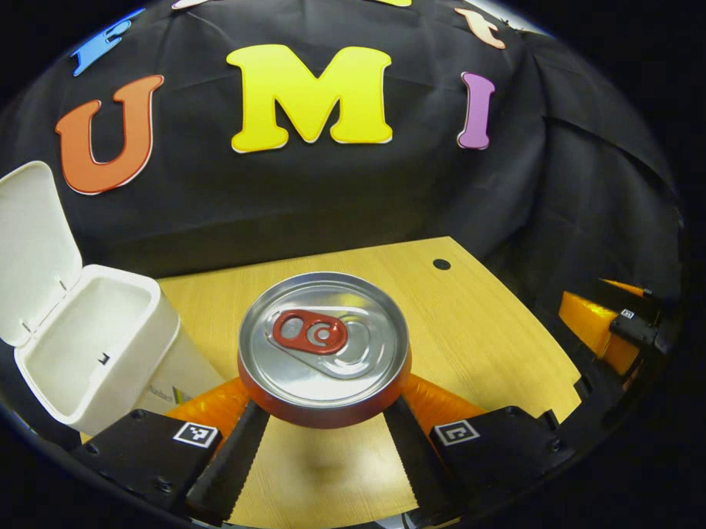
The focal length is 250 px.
### Need to know if the desktop at 479,326 is further from the camera than the spot at 511,392.
1: No
2: Yes
2: Yes

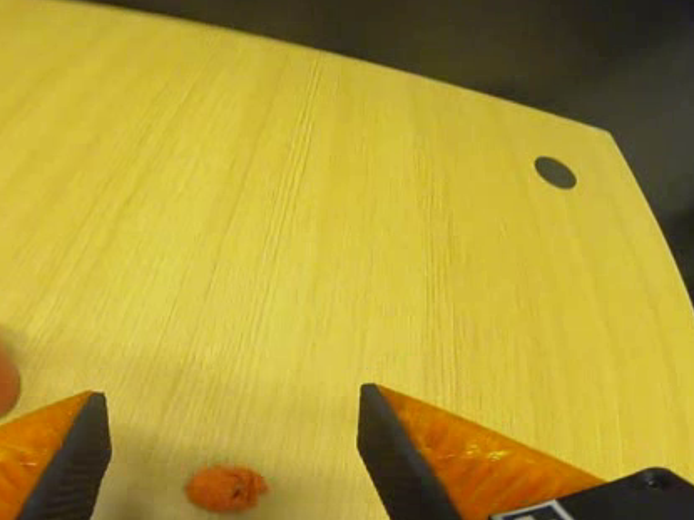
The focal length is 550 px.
### Need to know if the paper at 226,489 is further from the camera than the spot at 336,224.
1: No
2: Yes
1: No

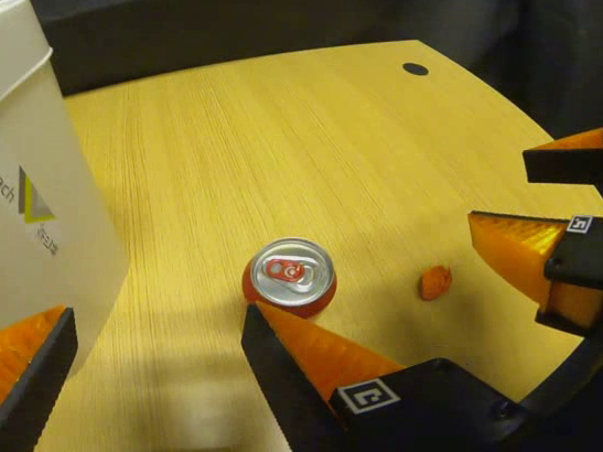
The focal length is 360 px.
### Need to know if the spot at 171,198 is further from the camera than the red pop can at 290,276.
1: Yes
2: No
1: Yes

